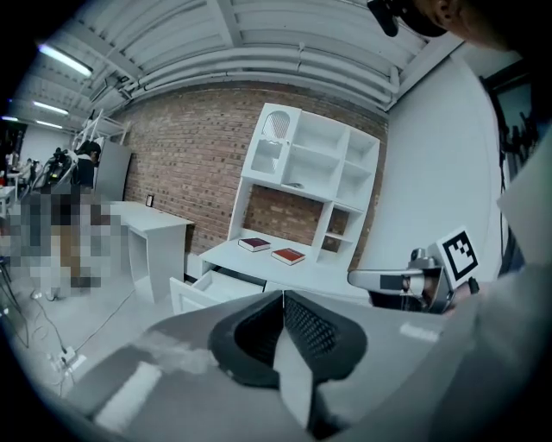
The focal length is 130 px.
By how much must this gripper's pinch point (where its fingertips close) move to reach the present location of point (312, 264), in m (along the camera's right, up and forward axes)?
(0.238, -0.259, 0.821)

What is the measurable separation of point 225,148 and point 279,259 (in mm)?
1168

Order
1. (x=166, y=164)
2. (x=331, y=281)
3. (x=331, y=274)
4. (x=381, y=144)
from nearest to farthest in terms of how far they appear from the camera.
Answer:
1. (x=331, y=281)
2. (x=331, y=274)
3. (x=381, y=144)
4. (x=166, y=164)

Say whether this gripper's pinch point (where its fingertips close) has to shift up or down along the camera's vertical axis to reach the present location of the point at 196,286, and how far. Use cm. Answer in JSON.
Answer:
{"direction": "down", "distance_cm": 26.4}

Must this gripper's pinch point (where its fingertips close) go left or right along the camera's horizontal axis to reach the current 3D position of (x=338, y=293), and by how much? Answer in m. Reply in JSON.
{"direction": "right", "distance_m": 0.302}

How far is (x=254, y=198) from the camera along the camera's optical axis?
1201mm

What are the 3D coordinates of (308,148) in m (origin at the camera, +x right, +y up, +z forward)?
(0.207, 0.541, 0.853)

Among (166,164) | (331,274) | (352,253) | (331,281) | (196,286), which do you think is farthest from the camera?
(166,164)

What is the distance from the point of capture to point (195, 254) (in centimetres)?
129.3

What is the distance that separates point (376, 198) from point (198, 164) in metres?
1.870

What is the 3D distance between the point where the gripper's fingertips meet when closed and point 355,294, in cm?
73.6

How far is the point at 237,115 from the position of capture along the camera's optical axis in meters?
1.102

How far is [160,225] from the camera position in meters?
0.848

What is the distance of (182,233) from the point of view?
3.601 ft

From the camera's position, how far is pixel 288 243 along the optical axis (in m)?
1.154

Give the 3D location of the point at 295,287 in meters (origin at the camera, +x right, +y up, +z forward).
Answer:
(0.078, -0.323, 0.604)

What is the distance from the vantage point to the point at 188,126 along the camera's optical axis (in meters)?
1.120

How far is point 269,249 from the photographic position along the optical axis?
1.017 meters

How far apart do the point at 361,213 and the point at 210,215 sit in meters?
1.371

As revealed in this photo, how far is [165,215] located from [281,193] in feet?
4.142

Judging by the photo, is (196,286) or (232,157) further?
(232,157)

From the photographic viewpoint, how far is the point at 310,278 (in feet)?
2.332

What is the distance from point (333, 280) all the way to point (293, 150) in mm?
965

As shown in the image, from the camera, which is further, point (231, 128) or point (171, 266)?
point (231, 128)

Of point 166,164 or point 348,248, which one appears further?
point 166,164

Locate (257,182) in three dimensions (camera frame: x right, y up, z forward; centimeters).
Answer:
(-17.9, 32.6, 101.6)

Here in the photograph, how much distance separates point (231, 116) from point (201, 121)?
0.371m
